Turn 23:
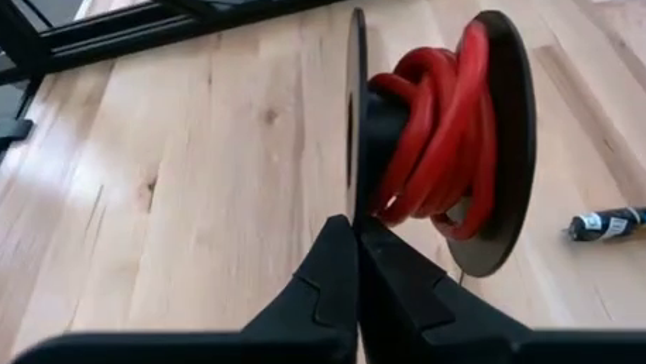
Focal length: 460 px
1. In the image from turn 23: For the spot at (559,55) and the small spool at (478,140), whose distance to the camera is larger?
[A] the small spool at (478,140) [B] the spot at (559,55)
[B]
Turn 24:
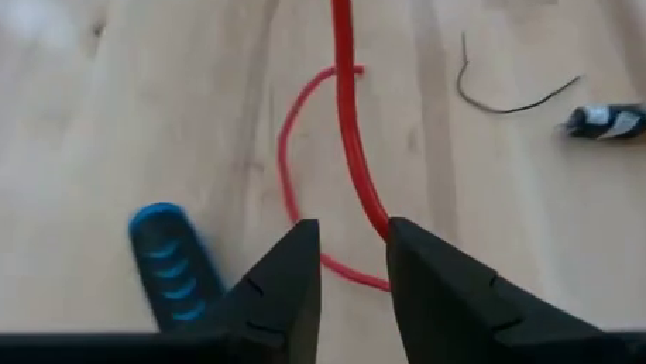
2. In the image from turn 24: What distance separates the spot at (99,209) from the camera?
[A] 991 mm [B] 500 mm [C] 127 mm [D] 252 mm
[D]
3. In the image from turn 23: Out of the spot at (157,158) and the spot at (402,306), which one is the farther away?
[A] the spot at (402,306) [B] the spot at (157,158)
[B]
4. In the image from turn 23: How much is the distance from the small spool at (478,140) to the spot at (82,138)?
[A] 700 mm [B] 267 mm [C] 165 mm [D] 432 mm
[D]
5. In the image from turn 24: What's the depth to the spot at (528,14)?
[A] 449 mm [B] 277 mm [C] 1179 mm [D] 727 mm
[B]
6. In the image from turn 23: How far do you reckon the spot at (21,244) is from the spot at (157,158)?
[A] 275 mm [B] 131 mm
[B]
